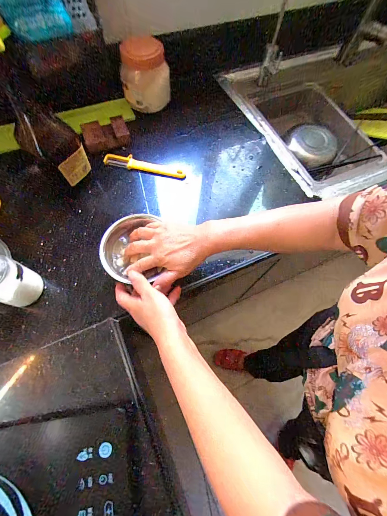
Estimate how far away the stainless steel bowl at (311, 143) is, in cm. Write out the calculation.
Opposite edges: (287, 145), (338, 145)
True size ≈ 13.9 cm
Size in pixels = 338 - 287 = 51 px
Focal length ≈ 230 px
Depth = focal length × true size / size in pixels = 230 × 13.9 / 51 = 62.7 cm
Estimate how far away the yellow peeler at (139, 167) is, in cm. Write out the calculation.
Opposite edges: (104, 157), (185, 174)
True size ≈ 18.3 cm
Size in pixels = √((185 - 104)² + (174 - 157)²) = 83 px
Depth = focal length × true size / size in pixels = 230 × 18.3 / 83 = 50.7 cm
